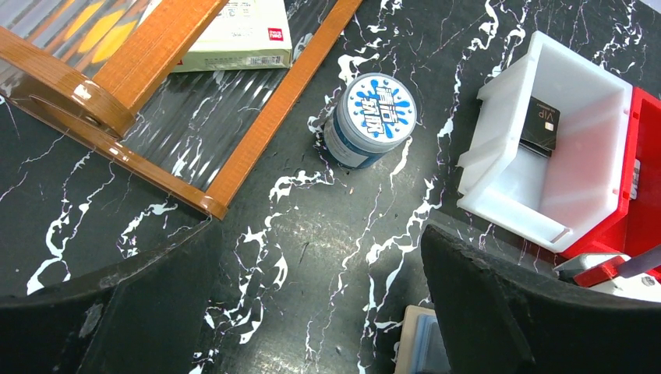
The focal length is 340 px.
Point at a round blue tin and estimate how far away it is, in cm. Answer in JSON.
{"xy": [368, 124], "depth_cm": 26.8}
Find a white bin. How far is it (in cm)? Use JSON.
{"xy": [540, 125], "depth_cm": 37.8}
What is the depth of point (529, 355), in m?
0.071
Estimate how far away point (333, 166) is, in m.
0.329
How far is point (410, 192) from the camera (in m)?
0.342
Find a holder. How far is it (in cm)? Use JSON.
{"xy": [416, 343], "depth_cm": 30.7}
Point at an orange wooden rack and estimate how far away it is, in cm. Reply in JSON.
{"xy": [118, 74], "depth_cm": 14.4}
